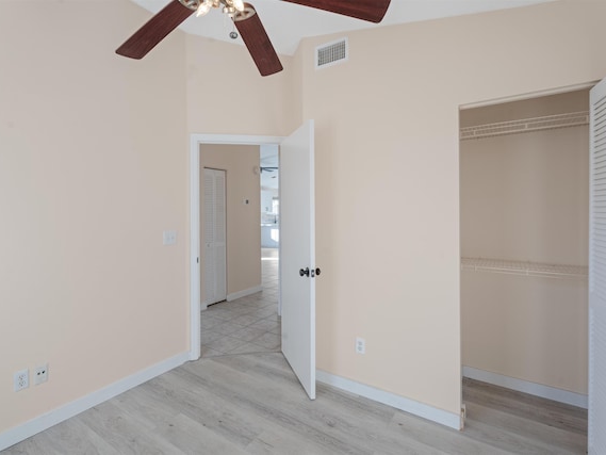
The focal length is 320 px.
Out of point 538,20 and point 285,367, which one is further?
point 285,367

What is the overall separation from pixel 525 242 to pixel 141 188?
2.99 meters

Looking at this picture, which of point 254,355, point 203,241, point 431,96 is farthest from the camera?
point 203,241

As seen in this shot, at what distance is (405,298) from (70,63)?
273 cm

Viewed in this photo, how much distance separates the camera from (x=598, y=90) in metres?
1.61

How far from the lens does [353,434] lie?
1968 mm

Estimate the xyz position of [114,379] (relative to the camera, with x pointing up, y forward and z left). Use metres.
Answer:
(-1.14, 2.37, 1.41)

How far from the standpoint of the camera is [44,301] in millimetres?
1994

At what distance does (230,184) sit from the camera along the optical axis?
4.97 metres

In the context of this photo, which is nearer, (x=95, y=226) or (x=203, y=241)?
(x=95, y=226)

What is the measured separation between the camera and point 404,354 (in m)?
2.22

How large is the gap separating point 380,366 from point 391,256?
80 centimetres

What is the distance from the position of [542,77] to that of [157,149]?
270 cm

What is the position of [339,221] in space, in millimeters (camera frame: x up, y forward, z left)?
(49, 2463, -278)

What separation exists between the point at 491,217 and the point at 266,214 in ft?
39.6

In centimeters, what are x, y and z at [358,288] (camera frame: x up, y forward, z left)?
(-45, 239, -41)

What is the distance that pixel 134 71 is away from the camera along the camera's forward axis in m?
2.45

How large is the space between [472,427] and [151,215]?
2.75 m

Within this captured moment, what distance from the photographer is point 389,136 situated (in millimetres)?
2228

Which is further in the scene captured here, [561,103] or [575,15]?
[561,103]

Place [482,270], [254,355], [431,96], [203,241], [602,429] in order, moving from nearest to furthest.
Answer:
[602,429] → [431,96] → [482,270] → [254,355] → [203,241]

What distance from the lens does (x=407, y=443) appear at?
1.89 m

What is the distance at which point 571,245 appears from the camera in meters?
2.25
